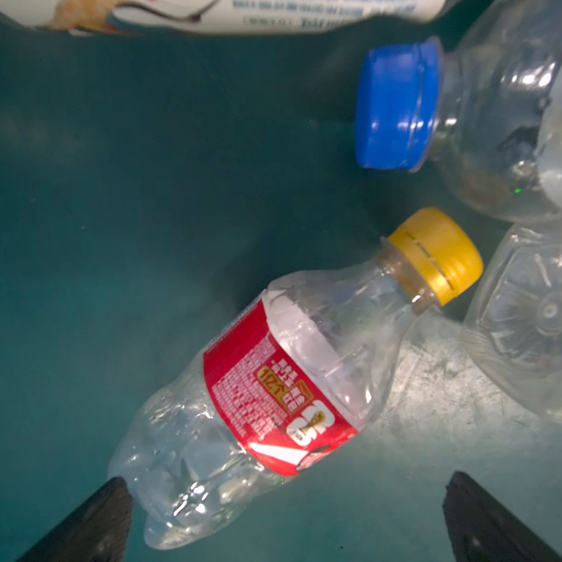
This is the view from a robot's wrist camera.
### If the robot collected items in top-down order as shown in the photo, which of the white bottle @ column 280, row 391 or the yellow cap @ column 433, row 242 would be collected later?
the white bottle

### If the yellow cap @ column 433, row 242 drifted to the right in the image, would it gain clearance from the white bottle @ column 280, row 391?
yes

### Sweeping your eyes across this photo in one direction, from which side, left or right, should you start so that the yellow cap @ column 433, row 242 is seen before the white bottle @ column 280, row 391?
right

